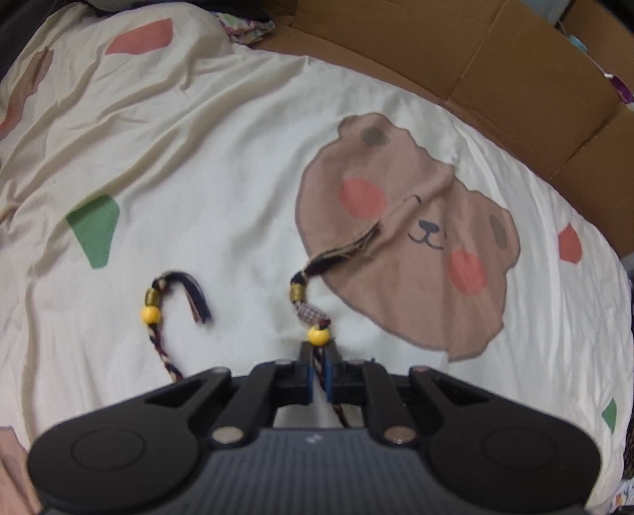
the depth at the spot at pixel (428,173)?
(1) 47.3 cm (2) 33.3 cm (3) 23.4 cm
(3) 23.4 cm
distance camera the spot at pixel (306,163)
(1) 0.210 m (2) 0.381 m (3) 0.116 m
(1) 0.210 m
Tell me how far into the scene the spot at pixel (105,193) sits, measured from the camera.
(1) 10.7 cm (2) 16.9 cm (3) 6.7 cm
(2) 16.9 cm
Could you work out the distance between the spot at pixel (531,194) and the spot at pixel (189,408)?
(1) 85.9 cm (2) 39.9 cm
(2) 39.9 cm
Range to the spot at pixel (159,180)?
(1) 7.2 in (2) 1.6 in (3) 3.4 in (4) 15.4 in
(1) 7.2 in
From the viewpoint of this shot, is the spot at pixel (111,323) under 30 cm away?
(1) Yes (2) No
(1) Yes
